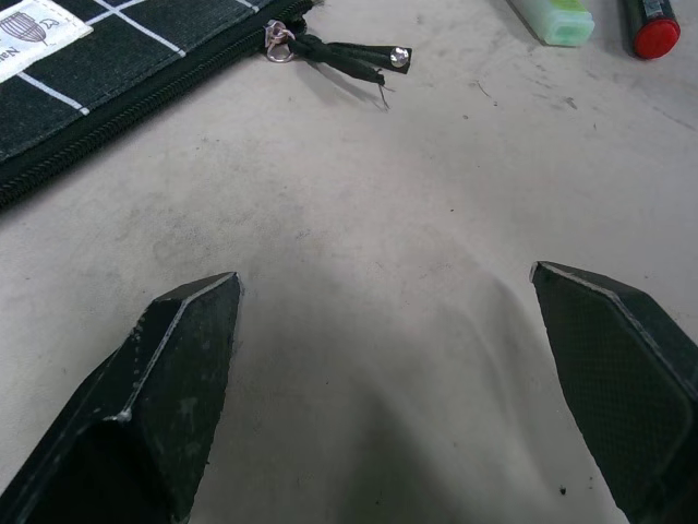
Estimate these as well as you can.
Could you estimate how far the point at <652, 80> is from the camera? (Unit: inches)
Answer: It's 7.2 in away.
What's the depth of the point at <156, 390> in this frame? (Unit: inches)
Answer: Estimated at 2.4 in.
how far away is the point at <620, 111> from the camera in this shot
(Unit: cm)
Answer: I'd say 16.9 cm.
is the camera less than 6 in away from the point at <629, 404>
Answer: yes
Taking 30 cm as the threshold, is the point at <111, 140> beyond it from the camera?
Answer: no
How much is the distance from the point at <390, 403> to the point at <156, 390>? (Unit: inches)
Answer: About 2.1 in apart.
